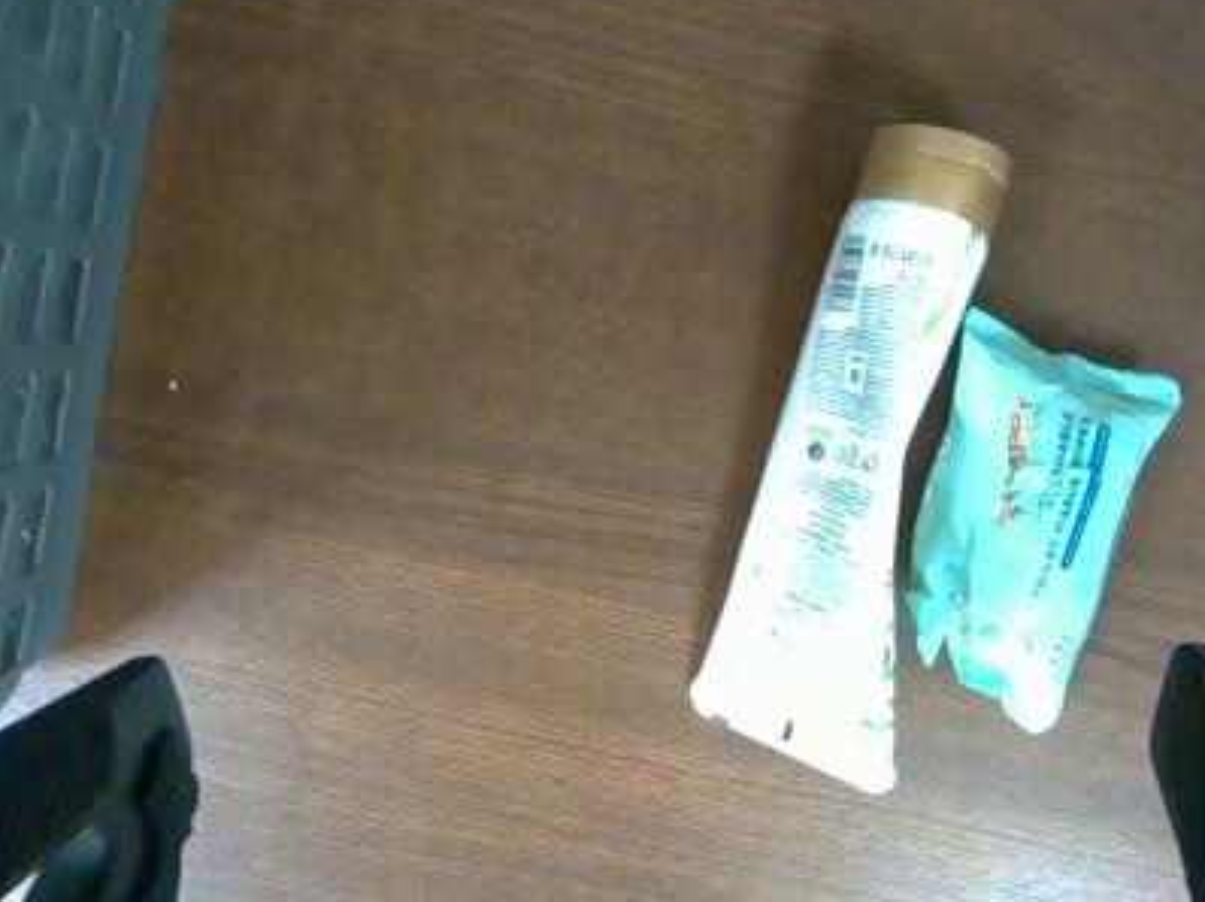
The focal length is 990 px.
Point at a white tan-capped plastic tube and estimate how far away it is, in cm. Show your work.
Pixel: (791, 685)
Opposite edges: (789, 755), (906, 127)
Size in pixels = sqrt((906 - 789)**2 + (755 - 127)**2) = 639 px
True size ~ 21.1 cm
Depth = focal length * true size / size in pixels = 990 * 21.1 / 639 = 32.7 cm
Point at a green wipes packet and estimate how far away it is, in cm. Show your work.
Pixel: (1061, 419)
Opposite edges: (960, 680), (1075, 358)
Size in pixels = sqrt((1075 - 960)**2 + (680 - 358)**2) = 342 px
True size ~ 11.6 cm
Depth = focal length * true size / size in pixels = 990 * 11.6 / 342 = 33.6 cm
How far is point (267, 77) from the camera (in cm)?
35.4
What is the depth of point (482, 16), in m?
0.356
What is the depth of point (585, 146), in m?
0.356
